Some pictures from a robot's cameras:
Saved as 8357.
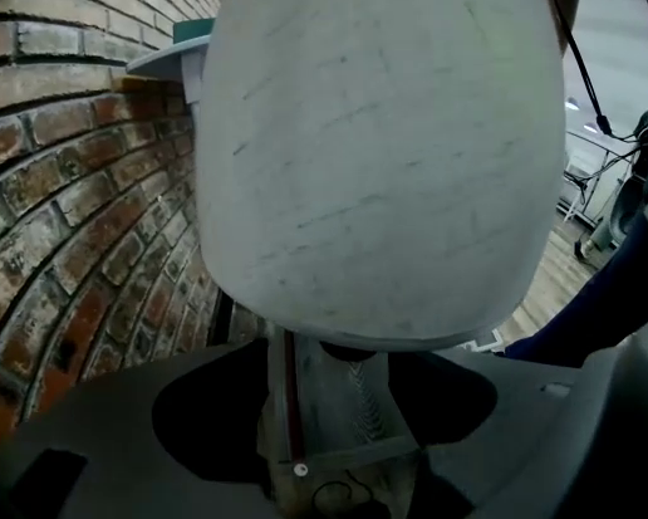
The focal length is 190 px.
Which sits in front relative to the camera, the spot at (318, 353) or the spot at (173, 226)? The spot at (318, 353).
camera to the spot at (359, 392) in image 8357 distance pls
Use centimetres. 20.0 cm.
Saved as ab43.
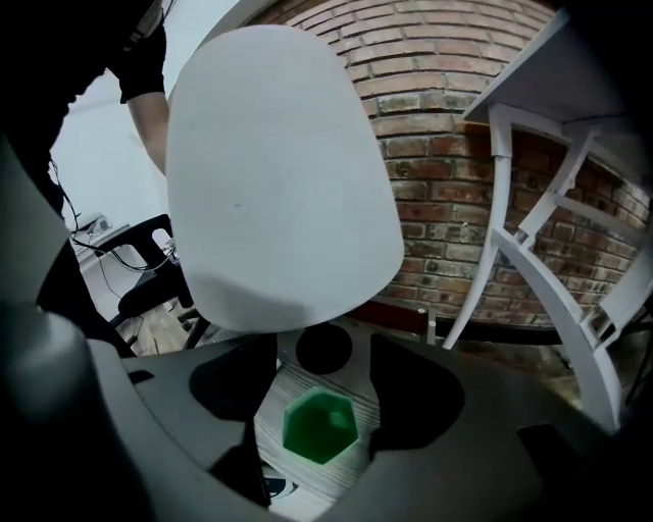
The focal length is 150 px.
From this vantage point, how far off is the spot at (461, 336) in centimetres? 47.0 cm.
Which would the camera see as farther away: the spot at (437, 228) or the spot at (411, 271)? The spot at (411, 271).
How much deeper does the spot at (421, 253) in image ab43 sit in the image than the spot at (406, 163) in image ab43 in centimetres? 9.4 cm.
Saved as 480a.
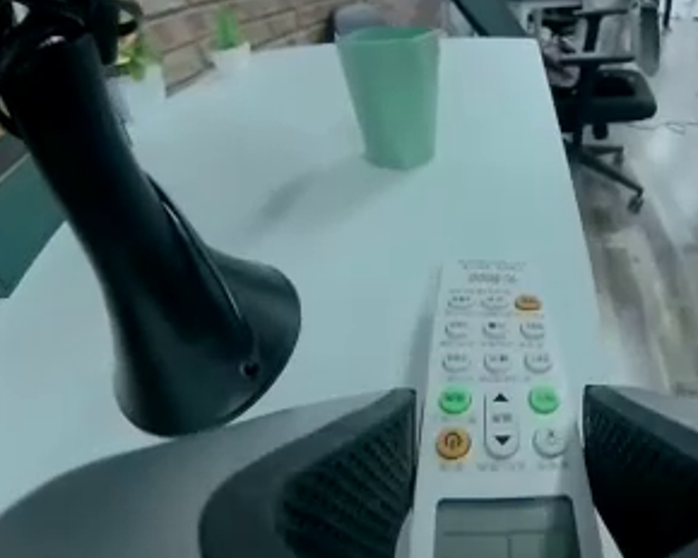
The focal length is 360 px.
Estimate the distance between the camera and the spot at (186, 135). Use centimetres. 41.5 cm.
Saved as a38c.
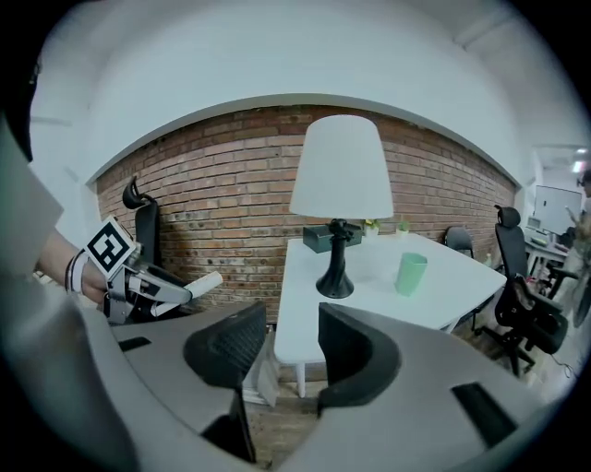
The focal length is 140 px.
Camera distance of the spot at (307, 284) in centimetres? 36.5 cm.
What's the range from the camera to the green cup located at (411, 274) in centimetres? 25.5 cm.
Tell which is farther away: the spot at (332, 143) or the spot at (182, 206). The spot at (182, 206).
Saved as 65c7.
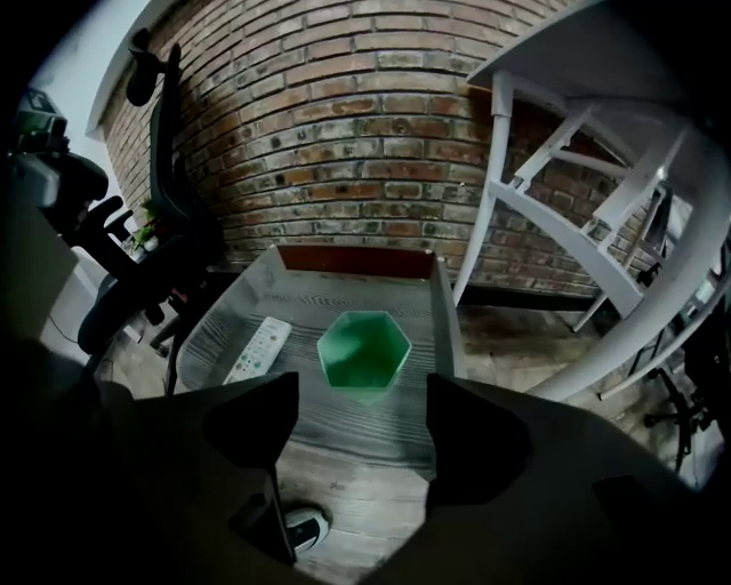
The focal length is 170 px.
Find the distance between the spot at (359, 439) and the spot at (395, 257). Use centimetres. 26.1 cm.
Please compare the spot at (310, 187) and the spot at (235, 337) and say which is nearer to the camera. The spot at (235, 337).
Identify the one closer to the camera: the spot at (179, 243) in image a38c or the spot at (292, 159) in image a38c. The spot at (292, 159) in image a38c.
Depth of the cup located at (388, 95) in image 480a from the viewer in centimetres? 22.0 cm.
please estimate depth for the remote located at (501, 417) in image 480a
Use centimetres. 10.5 cm.
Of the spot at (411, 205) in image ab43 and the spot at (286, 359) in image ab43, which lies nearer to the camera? The spot at (286, 359) in image ab43.
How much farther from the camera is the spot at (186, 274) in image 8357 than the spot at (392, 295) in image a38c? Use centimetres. 15.1 cm.
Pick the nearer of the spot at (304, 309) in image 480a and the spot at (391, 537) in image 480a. The spot at (391, 537) in image 480a.
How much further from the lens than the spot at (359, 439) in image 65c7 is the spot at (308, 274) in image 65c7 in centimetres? 19.9 cm.
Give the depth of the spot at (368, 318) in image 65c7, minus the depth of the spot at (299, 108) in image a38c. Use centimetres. -42.4 cm.
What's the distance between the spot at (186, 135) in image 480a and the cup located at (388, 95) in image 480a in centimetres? 28.9 cm.
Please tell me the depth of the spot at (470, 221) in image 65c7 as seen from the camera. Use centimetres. 46.7 cm.
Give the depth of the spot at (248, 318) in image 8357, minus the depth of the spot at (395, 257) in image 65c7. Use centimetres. 36.9 cm.
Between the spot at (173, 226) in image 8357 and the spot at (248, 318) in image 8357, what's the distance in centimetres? 40.3 cm.
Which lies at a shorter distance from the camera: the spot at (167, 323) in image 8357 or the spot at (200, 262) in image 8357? The spot at (167, 323) in image 8357.
